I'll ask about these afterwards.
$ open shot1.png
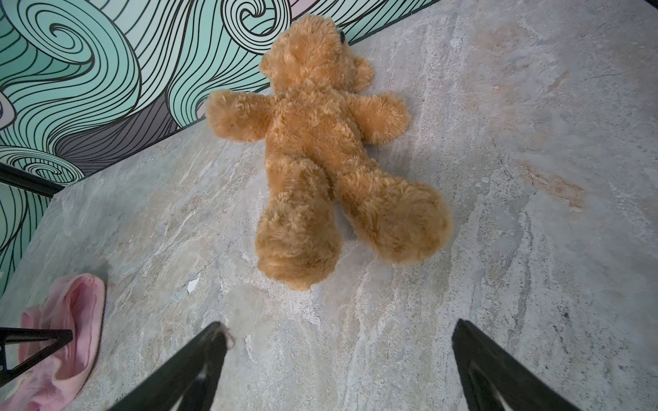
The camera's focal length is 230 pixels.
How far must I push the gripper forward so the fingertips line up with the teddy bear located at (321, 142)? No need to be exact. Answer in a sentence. Looking down the gripper's axis, the fingertips are behind the teddy bear located at (321, 142) by 160 mm.
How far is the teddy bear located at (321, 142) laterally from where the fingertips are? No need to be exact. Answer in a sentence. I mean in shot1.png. Measured left/right from the fingertips, the teddy bear located at (321, 142) sits 14 mm to the left.
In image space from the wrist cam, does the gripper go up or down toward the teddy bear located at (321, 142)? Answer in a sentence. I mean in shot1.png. To line up on the teddy bear located at (321, 142), the camera view shows the gripper should go up.
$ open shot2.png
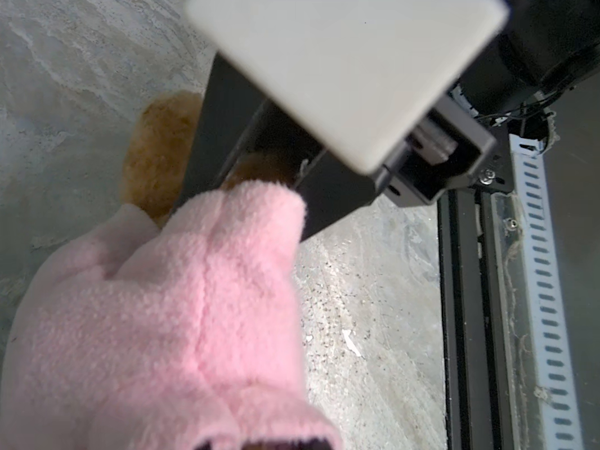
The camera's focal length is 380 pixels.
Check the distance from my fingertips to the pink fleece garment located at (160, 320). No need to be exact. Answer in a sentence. The gap between the jaw tips and the pink fleece garment located at (160, 320) is about 37 mm.
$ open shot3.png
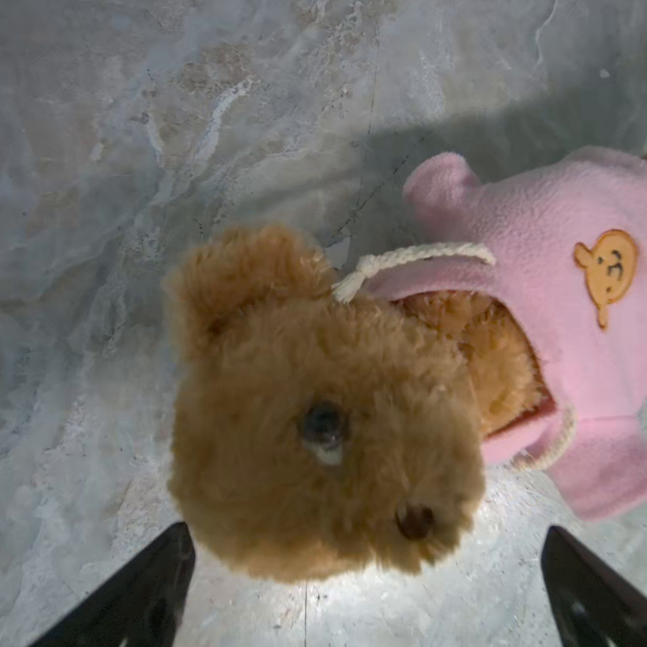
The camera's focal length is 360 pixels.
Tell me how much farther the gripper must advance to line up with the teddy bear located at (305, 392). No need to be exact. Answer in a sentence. The forward offset of the teddy bear located at (305, 392) from the gripper's fingertips along the approach axis is 35 mm.
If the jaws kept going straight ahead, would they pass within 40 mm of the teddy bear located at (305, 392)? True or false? True
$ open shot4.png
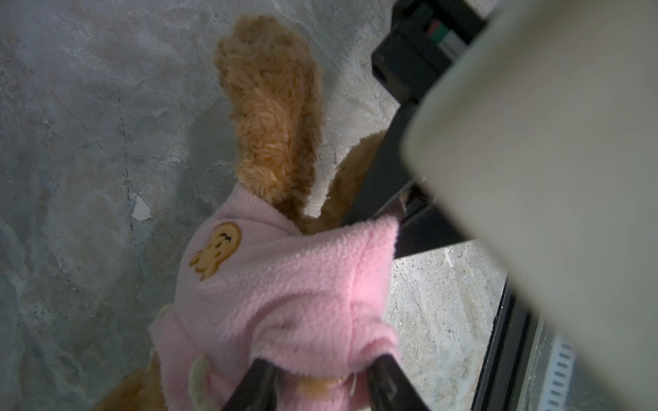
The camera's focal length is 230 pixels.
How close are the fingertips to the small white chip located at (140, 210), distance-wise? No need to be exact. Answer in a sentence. The small white chip located at (140, 210) lies roughly 205 mm from the fingertips.
